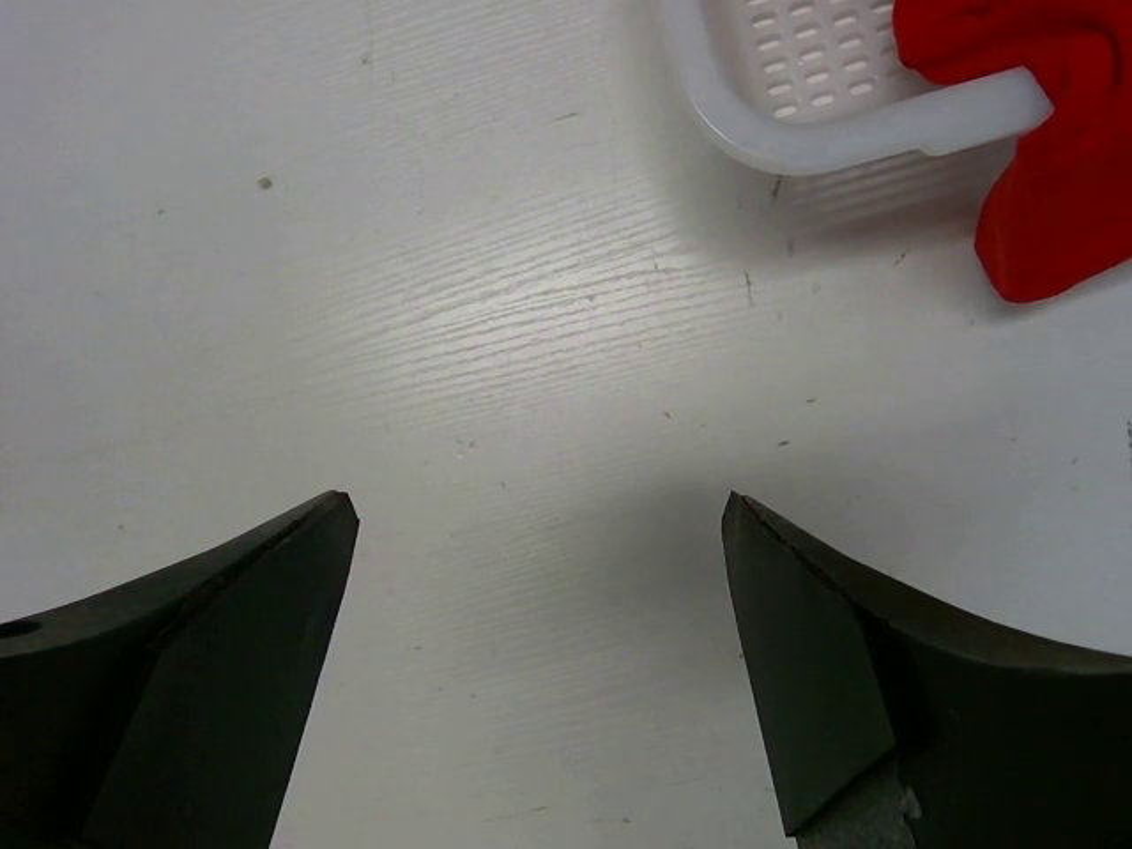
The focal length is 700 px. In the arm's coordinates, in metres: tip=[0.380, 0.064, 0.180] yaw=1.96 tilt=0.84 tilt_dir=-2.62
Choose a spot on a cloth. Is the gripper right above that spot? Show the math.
Cloth: pixel (1055, 221)
Going straight down, the gripper lands at: (605, 452)
Offset right in the picture ≈ 0.151 m
Offset up in the picture ≈ 0.083 m
Picture right, in the arm's axes = (cos(yaw), sin(yaw)) = (cos(1.96), sin(1.96)) = (-0.379, 0.925)
Picture up, in the arm's axes = (-sin(yaw), cos(yaw)) = (-0.925, -0.379)
Move = offset right × picture right + offset up × picture up = 0.151 × (-0.379, 0.925) + 0.083 × (-0.925, -0.379) = (-0.134, 0.108) m
Target = tip + move = (0.380, 0.064) + (-0.134, 0.108) = (0.246, 0.172) m
Distance to move = √((-0.134)² + 0.108²) = 0.172 m
Lined up (within 0.02 m)? 0.172 ≥ 0.02, so no
